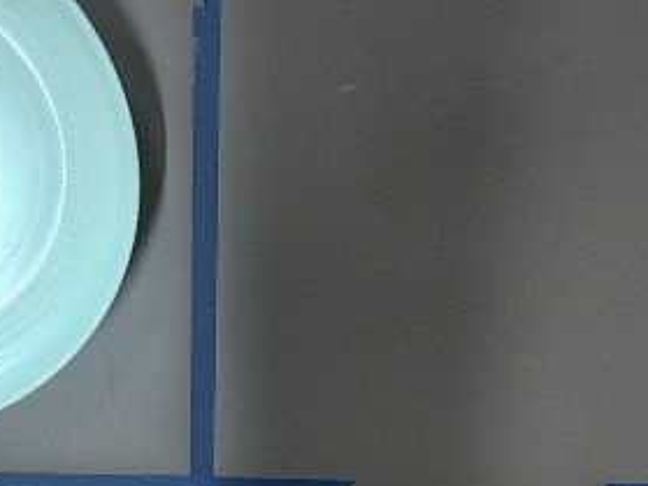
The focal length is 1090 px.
Q: How distant is the spot at pixel 630,356 from the spot at pixel 3,454? Give it in mm.
A: 257
Q: How far away does the spot at pixel 363,177 sit from the point where this was shot? Give it in mm.
A: 415
Q: Estimate the camera's range to the spot at pixel 289,31. Give it in mm.
A: 401
